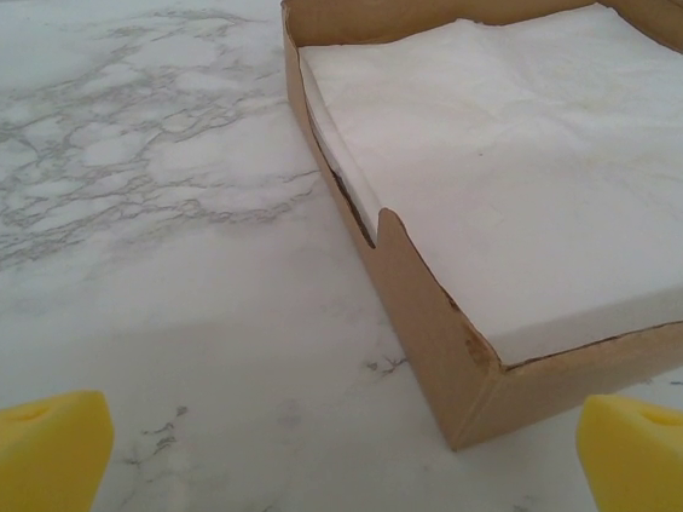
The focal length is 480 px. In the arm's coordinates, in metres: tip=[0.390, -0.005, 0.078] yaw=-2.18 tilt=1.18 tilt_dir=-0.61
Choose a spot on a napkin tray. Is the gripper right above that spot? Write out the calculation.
Napkin tray: at (433, 327)
Where the gripper would land: (345, 504)
Offset right in the image ≈ 0.025 m
Offset up in the image ≈ 0.036 m
Image right, in the arm's axes = (cos(yaw), sin(yaw)) = (cos(-2.18), sin(-2.18)) = (-0.572, -0.820)
Image up, in the arm's axes = (-sin(yaw), cos(yaw)) = (0.820, -0.572)
Move = offset right × image right + offset up × image up = 0.025 × (-0.572, -0.820) + 0.036 × (0.820, -0.572) = (0.015, -0.041) m
Target = tip + move = (0.390, -0.005) + (0.015, -0.041) = (0.405, -0.046) m
Distance to move = √(0.015² + (-0.041)²) = 0.044 m
Lined up (within 0.02 m)? 0.044 ≥ 0.02, so no
